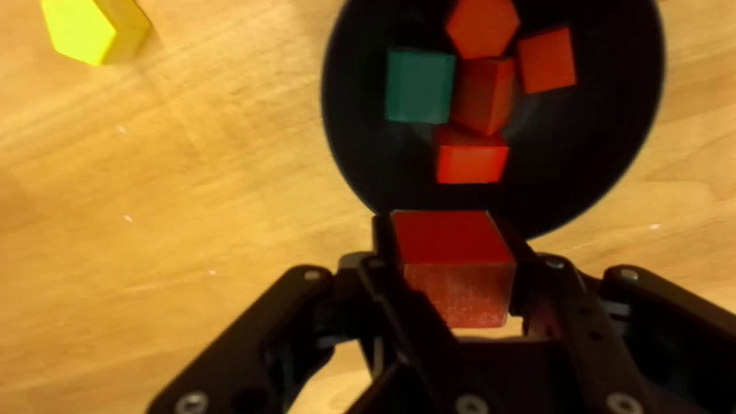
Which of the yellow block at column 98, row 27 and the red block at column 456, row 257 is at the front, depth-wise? The yellow block at column 98, row 27 and the red block at column 456, row 257 differ in depth, and the closer of them is the red block.
